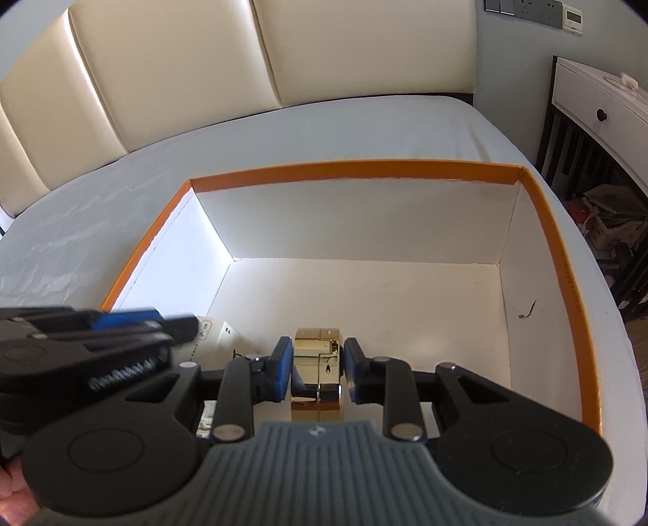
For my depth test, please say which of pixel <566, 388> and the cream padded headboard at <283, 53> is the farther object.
The cream padded headboard at <283, 53> is the more distant one.
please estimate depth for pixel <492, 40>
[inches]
19.6 in or so.
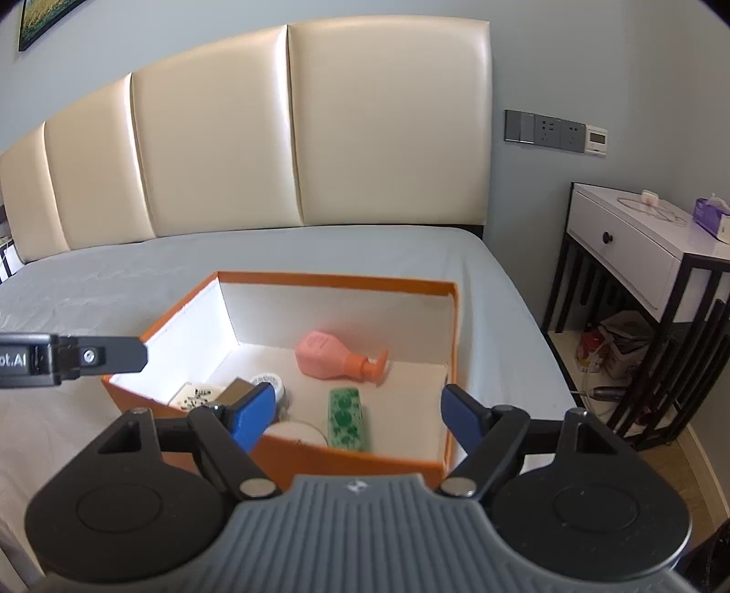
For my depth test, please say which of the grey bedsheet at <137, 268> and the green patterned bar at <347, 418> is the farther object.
The grey bedsheet is the more distant one.
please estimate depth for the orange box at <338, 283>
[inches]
14.9 in or so.
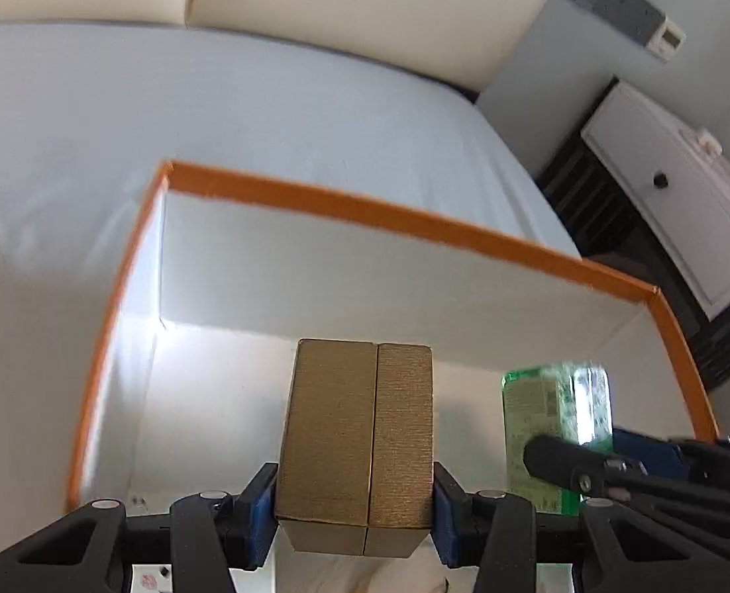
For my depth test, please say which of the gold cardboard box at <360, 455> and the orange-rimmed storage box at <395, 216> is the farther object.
The orange-rimmed storage box is the more distant one.
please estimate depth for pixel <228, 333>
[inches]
11.5 in or so.
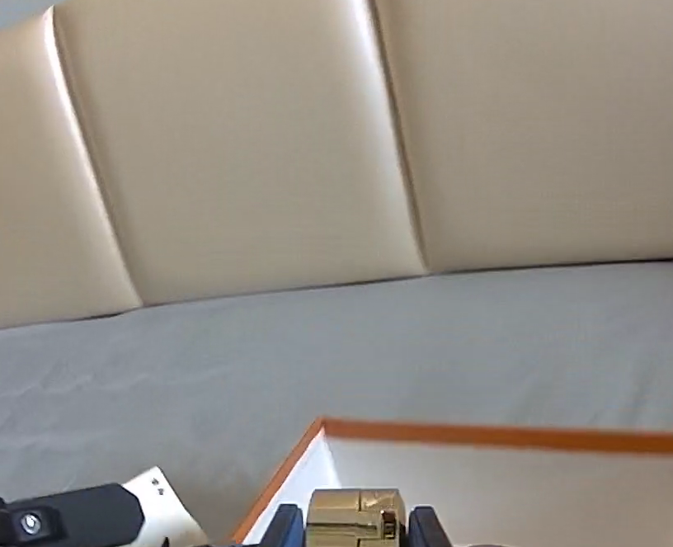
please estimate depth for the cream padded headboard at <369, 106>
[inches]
30.7 in or so.
